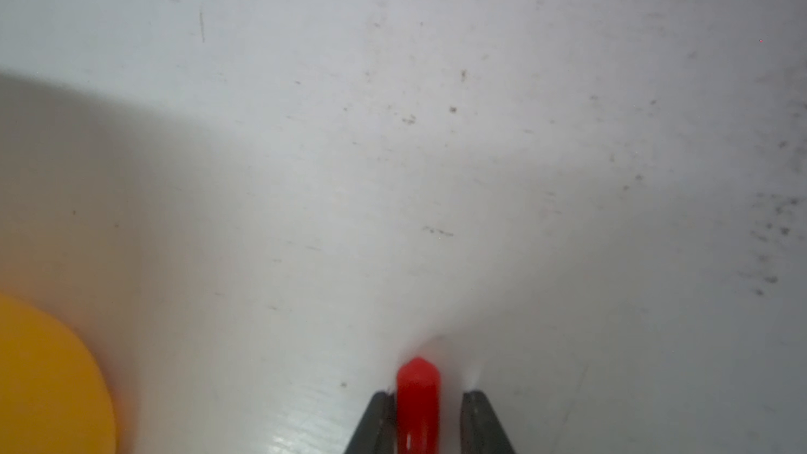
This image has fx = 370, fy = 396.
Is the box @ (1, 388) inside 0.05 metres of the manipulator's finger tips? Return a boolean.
false
